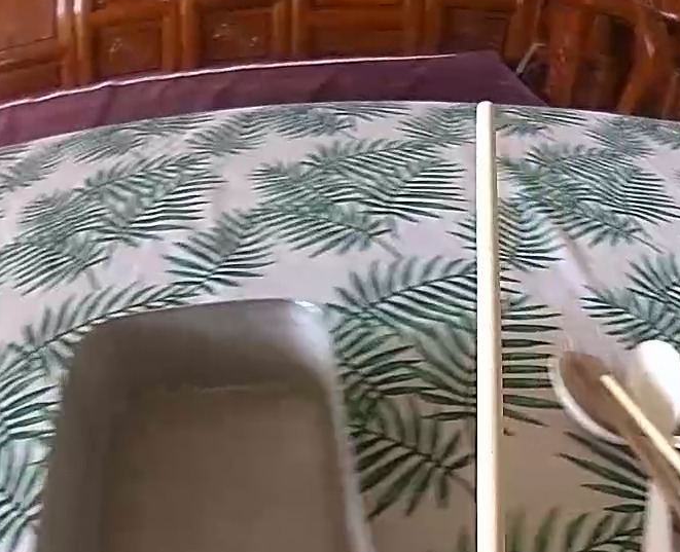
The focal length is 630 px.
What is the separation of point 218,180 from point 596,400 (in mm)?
360

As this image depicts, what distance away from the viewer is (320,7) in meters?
1.216

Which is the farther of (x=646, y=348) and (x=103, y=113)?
(x=103, y=113)

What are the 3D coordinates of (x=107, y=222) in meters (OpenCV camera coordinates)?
(-0.185, -0.049, 0.481)

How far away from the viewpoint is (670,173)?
23.03 inches

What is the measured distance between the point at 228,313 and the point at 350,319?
0.095 metres

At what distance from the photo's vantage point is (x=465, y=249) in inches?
17.24

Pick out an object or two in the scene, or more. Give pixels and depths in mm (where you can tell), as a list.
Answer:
- long pale wooden chopstick [485,323]
- white plastic spoon [658,388]: 304 mm
- grey rectangular open tray [81,471]: 247 mm

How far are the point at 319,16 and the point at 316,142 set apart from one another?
75.2 cm

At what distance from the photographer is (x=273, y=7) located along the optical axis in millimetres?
1208

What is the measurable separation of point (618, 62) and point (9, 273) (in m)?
0.861

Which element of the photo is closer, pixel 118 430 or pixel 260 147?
pixel 118 430

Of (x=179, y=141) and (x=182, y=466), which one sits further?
(x=179, y=141)

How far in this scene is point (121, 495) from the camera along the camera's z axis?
0.880 ft

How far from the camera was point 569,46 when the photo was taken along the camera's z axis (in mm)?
991

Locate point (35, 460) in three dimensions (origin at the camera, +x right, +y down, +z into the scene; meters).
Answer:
(-0.161, 0.082, 0.291)

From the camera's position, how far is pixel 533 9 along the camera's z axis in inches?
46.21

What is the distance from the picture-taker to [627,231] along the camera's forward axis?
472mm
